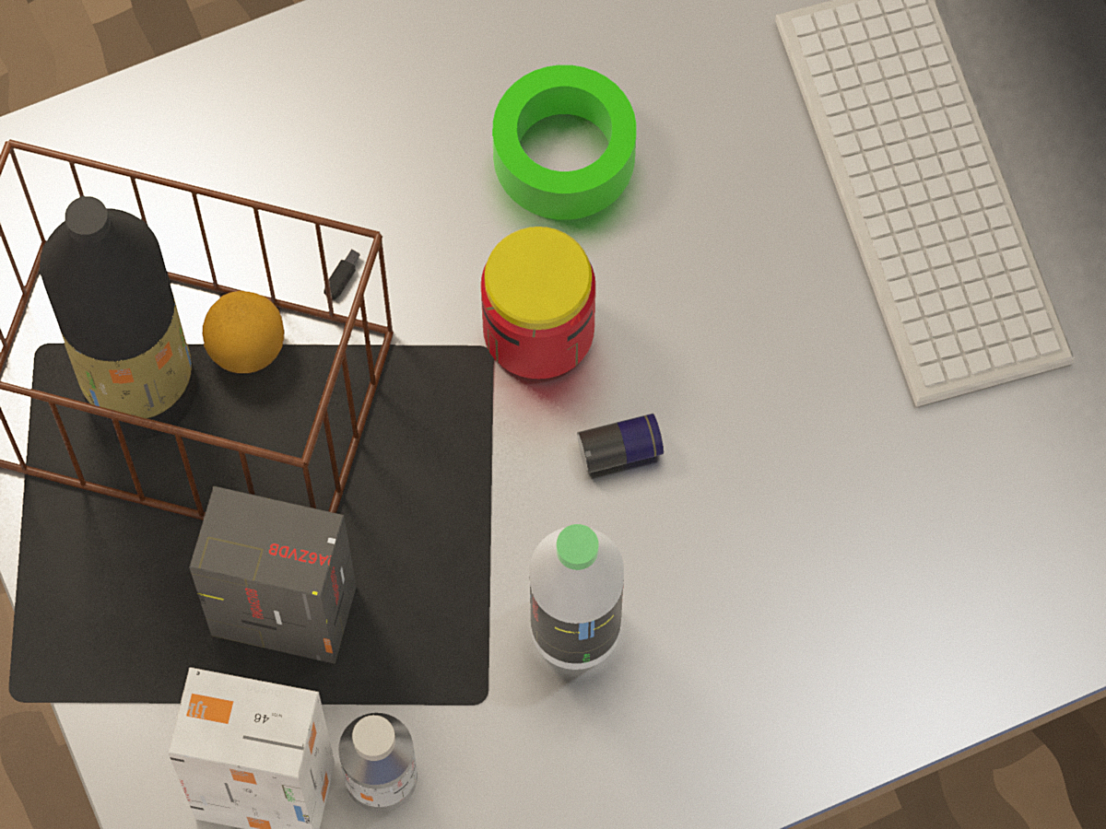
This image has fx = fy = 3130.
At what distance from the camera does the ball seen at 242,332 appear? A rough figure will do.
2.4 m
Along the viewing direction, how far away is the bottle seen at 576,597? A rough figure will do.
2.2 m
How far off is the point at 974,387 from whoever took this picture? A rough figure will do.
2.4 m
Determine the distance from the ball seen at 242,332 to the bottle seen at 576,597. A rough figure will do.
0.4 m
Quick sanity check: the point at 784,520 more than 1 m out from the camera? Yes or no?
yes
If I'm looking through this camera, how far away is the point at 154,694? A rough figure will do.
2.4 m
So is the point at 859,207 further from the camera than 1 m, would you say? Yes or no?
yes
